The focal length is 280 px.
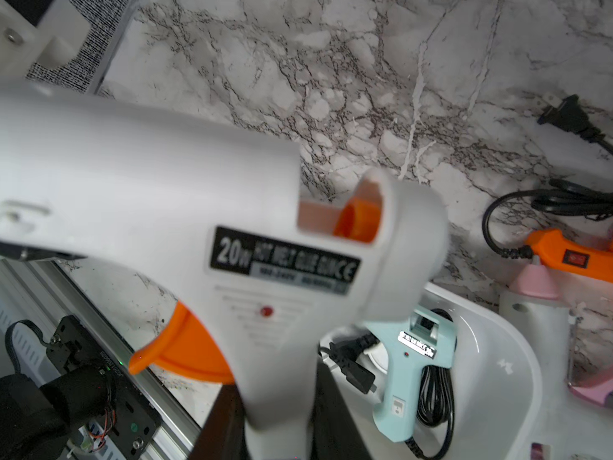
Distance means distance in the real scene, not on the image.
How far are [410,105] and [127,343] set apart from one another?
0.43 metres

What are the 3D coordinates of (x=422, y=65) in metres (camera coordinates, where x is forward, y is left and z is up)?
(0.292, -0.115, 0.154)

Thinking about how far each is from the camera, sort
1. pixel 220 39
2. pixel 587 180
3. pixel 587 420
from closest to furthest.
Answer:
pixel 587 420 → pixel 587 180 → pixel 220 39

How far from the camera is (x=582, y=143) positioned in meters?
0.27

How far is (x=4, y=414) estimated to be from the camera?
0.822 ft

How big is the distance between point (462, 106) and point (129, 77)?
0.41 meters

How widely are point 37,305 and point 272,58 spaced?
46.6 cm

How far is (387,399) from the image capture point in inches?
10.18

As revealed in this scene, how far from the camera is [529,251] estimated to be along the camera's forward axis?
26.3cm

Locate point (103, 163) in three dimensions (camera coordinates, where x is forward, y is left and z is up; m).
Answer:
(0.044, 0.034, 0.010)

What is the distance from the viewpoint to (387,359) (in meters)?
0.28

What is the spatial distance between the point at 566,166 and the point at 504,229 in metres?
0.07

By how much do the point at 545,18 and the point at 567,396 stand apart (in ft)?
0.99

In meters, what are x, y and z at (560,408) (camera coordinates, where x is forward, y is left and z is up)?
(0.236, -0.191, -0.126)

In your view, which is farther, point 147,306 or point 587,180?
point 147,306

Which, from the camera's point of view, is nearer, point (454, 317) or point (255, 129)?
point (454, 317)

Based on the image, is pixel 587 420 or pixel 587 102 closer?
pixel 587 420

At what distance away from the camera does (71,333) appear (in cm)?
35.3

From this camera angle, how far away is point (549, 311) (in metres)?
0.23

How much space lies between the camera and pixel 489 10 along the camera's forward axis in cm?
28.3

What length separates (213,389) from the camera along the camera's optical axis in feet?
1.05

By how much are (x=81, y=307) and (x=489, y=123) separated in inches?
20.89

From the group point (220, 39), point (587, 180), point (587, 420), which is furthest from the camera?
point (220, 39)
